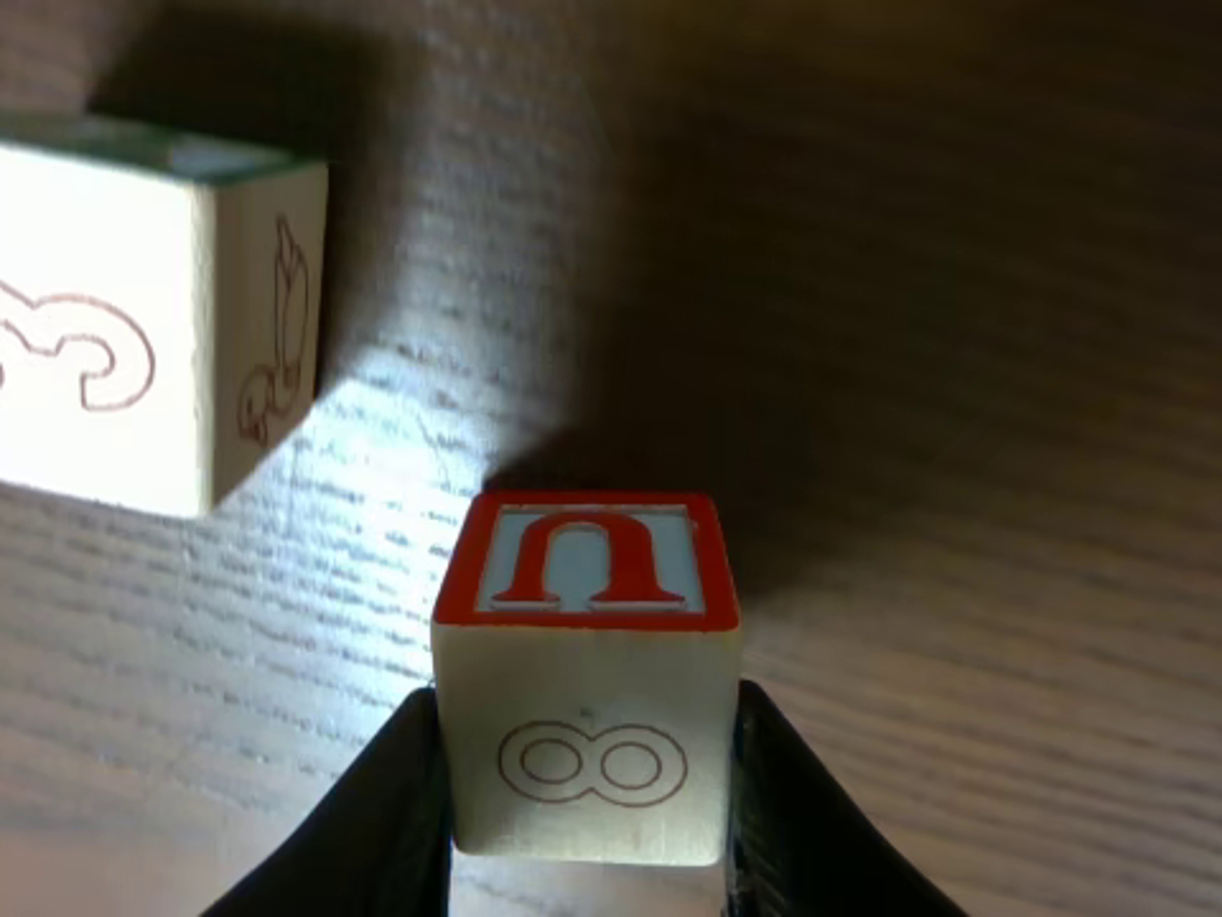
<question>the block at (589, 607) how wide
Use metres. Format: JSON</question>
<answer>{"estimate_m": 0.029}</answer>
